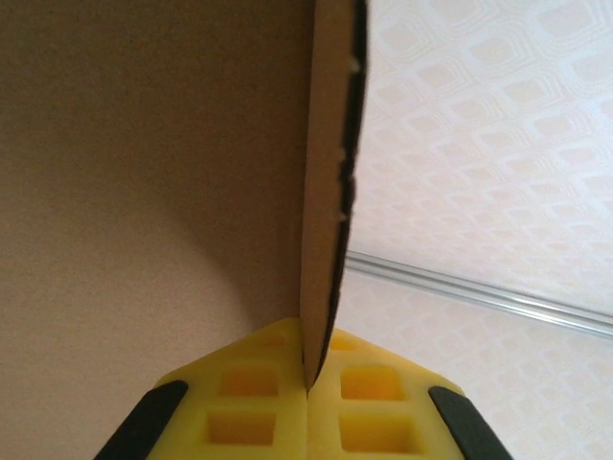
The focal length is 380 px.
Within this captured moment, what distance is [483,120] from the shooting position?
1.132 feet

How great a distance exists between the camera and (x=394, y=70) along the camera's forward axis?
32.8cm

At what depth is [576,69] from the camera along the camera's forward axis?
27.1 centimetres

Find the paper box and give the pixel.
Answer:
(144,172)

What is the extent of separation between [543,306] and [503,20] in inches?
24.00

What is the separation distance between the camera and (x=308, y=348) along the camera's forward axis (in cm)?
7.5

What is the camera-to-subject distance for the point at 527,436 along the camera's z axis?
636mm

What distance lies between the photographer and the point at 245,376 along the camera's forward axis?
0.071 metres

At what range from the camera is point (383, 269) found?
771 millimetres

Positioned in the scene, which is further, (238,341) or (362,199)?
(362,199)

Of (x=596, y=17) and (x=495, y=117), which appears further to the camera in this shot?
(x=495, y=117)

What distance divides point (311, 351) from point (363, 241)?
662mm

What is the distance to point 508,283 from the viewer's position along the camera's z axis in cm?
67.7

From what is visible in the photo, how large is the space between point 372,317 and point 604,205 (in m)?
0.451

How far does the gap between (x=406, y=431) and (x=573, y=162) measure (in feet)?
1.285

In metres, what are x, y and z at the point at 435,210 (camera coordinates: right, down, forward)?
(0.182, -0.025, 0.523)

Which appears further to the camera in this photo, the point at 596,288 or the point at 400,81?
the point at 596,288

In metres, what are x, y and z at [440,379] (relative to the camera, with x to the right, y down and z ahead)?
(0.024, 0.027, 0.066)
